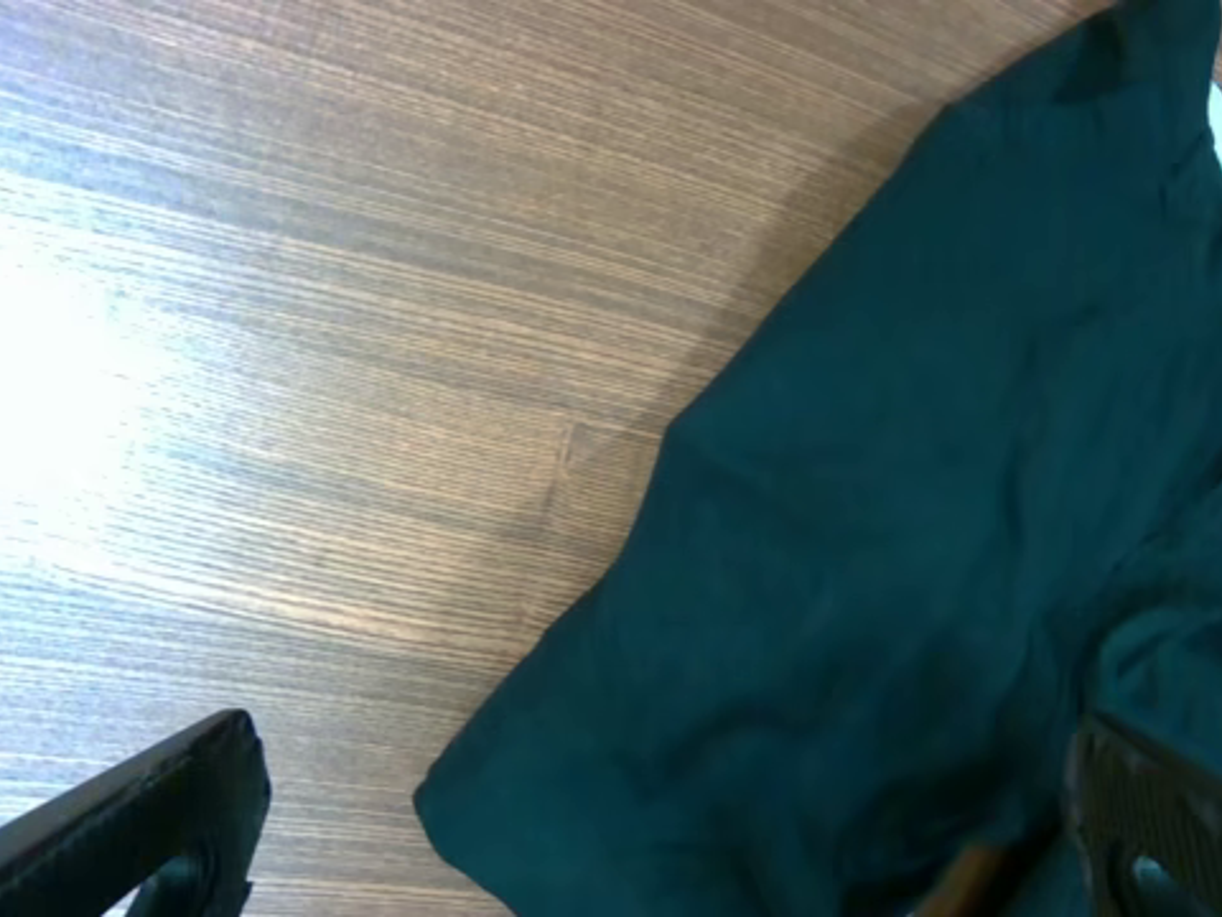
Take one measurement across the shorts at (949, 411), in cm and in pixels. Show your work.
Physical size ≈ 33.5 cm
Endpoints: (949, 108), (949, 862)
Apparent size = 862 - 108 = 754 px
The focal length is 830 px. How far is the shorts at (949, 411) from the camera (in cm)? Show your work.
Distance from the camera = focal length · physical size / apparent size = 830 · 33.5 / 754 = 36.9 cm
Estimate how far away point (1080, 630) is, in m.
0.383
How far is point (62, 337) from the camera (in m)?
0.280
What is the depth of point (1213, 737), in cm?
39.9
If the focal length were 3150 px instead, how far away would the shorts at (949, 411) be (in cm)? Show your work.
Distance from the camera = focal length · physical size / apparent size = 3150 · 33.5 / 754 = 140.0 cm
